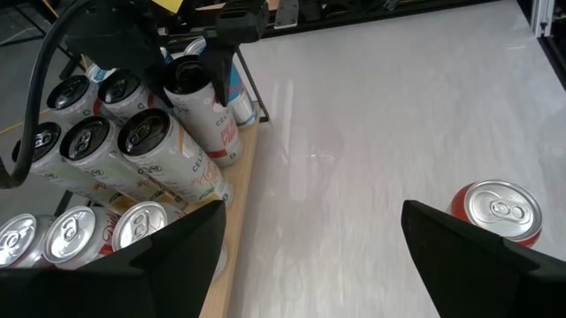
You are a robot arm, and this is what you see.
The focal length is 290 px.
- Would turning the camera left swing it away from or toward the silver lid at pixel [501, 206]?
- away from
- In which direction, right or left, would the silver lid travel across the frame if it were taken away from the middle?
- right
